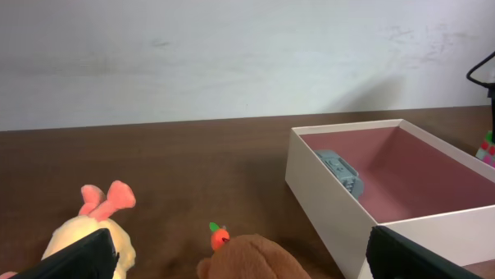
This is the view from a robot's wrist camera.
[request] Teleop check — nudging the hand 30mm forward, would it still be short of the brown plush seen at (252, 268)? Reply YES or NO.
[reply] YES.
